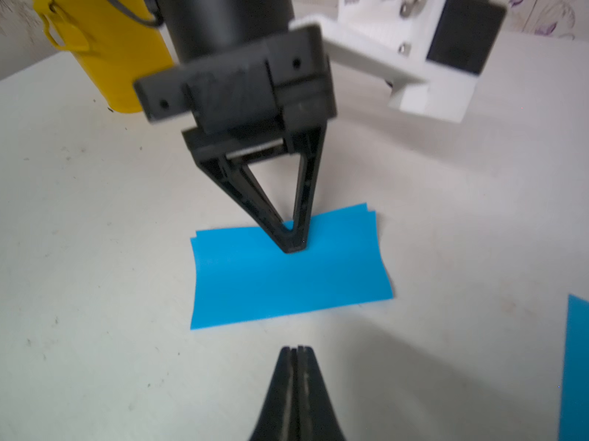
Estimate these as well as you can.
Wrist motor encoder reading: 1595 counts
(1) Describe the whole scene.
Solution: A black robot gripper reaches down to a folded sheet of blue paper on a white tabletop. Part of another blue piece shows at the right edge, and a yellow mug stands at the top left. The dark fingertips of the gripper holding the camera show at the bottom.
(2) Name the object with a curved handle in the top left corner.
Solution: A yellow mug
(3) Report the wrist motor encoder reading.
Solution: 1595 counts
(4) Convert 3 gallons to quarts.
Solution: 12 quarts
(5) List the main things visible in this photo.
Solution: Robot gripper, blue paper, yellow mug, white table
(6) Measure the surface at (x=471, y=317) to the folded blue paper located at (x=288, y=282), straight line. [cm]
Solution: 10
